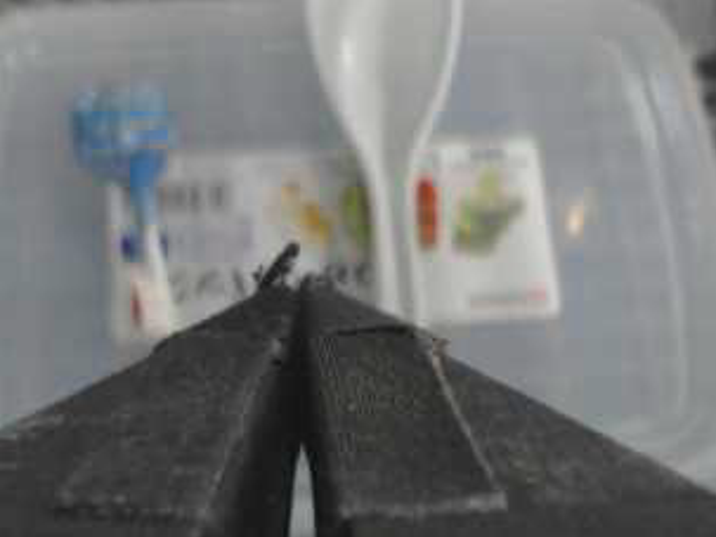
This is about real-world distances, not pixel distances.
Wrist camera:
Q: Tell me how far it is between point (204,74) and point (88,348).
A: Best guess: 88 millimetres.
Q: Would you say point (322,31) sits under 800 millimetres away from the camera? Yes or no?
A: Yes
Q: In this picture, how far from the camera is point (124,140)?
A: I'd estimate 379 millimetres.
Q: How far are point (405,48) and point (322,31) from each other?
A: Approximately 23 millimetres.
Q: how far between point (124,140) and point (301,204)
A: ~51 millimetres
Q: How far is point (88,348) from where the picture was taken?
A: I'd say 377 millimetres.
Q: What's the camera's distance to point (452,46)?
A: Approximately 401 millimetres.
